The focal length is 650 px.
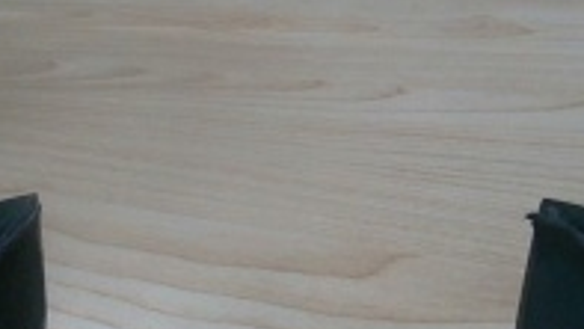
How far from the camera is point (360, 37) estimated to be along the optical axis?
313mm

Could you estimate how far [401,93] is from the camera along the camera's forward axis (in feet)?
0.876

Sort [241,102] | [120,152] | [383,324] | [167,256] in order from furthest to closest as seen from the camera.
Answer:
[241,102] → [120,152] → [167,256] → [383,324]

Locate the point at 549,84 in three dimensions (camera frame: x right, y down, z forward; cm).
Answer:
(9.9, -3.1, 26.6)

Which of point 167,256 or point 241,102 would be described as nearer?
point 167,256

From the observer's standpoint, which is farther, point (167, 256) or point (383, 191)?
point (383, 191)

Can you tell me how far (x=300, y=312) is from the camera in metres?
0.172

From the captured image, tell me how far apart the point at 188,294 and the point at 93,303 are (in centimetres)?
2.7

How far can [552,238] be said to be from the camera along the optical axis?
0.307ft

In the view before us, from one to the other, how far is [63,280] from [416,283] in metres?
0.102

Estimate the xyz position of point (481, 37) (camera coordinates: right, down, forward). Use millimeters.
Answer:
(84, -57, 304)

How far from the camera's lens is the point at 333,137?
24.2cm

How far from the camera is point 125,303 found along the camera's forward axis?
177 millimetres

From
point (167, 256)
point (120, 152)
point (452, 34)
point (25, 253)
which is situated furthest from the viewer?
point (452, 34)

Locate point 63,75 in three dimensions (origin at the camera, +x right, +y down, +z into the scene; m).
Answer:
(-0.109, -0.043, 0.301)

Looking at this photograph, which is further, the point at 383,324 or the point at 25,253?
the point at 383,324

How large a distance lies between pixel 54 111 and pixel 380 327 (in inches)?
6.95

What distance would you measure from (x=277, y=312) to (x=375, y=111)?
10.9 cm

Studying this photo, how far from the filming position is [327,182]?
0.720 ft

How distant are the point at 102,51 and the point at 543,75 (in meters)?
0.202

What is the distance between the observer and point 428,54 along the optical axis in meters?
0.293

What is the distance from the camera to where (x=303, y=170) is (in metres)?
0.226

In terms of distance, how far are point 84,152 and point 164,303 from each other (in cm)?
9.1
